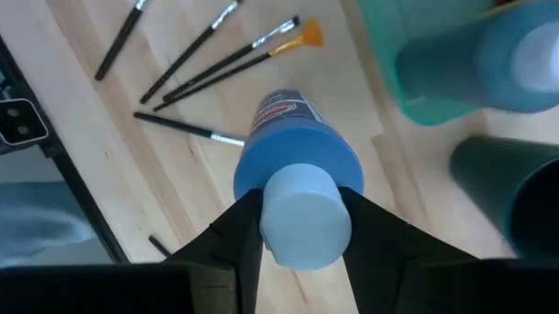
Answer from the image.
Query: How far back from the lens is the spot at (354, 136)? (in cm) Round it. Just the number.
Result: 28
Query: How far back from the lens is the spot at (174, 233)? (in cm) Round it. Just the number.
Result: 33
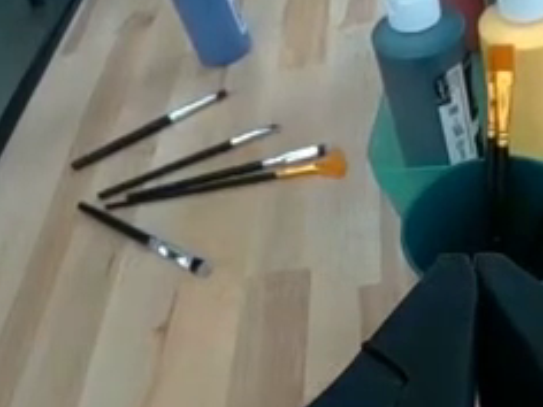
Query: How far back from the lens is the spot at (373, 389)? (in cm) Round it. Just the number.
Result: 7
Query: How far back from the lens is the spot at (212, 212)? (in cm) Round it. Just the number.
Result: 54
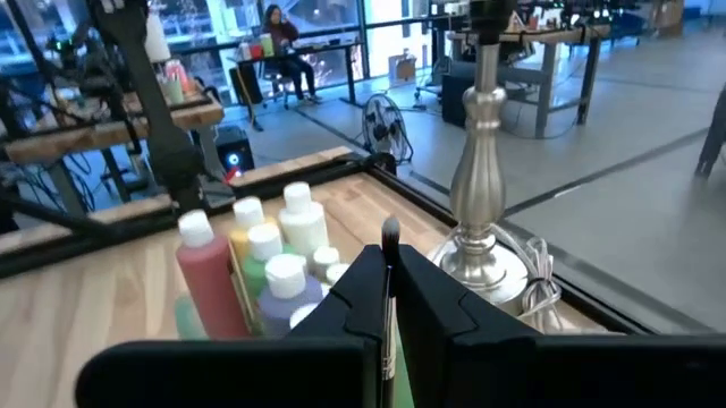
Query: How far back from the lens is the spot at (547, 134)? (in cm) Round it. Just the number.
Result: 330
Query: How far back from the lens is the spot at (580, 159)? (in cm) Round it. Just the number.
Result: 280
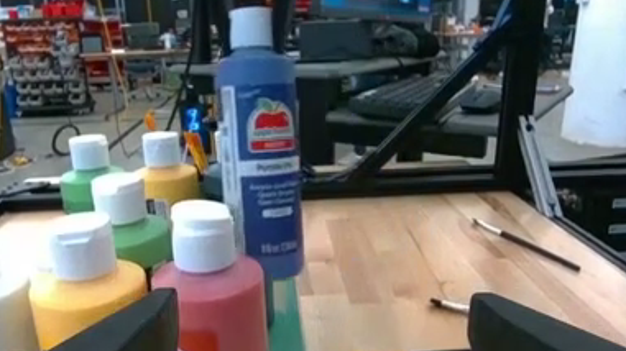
Query: How far back from the lens is the spot at (314, 282)? (in cm) Round it. Just the number.
Result: 55
Query: How far back from the lens is the spot at (266, 69)? (in cm) Round it. Just the number.
Result: 30
